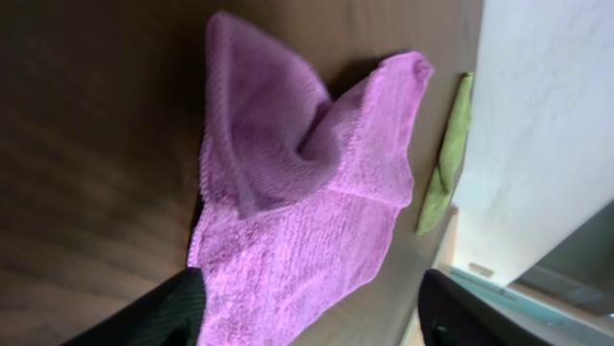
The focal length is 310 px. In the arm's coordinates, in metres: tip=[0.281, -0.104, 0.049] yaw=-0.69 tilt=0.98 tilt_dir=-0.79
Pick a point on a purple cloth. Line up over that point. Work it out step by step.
Purple cloth: at (308, 181)
Going straight down, the gripper lands at: (177, 212)
Gap right in the image ≈ 0.035 m
Gap up in the image ≈ 0.011 m
Image right, in the arm's axes = (cos(yaw), sin(yaw)) = (cos(-0.69), sin(-0.69)) = (0.771, -0.637)
Image up, in the arm's axes = (-sin(yaw), cos(yaw)) = (0.637, 0.771)
Move = gap right × image right + gap up × image up = 0.035 × (0.771, -0.637) + 0.011 × (0.637, 0.771) = (0.034, -0.014) m
Target = tip + move = (0.281, -0.104) + (0.034, -0.014) = (0.315, -0.118) m
Length of the move = √(0.034² + (-0.014)²) = 0.037 m
Lined up to begin with (within 0.02 m)? 0.037 ≥ 0.02, so no
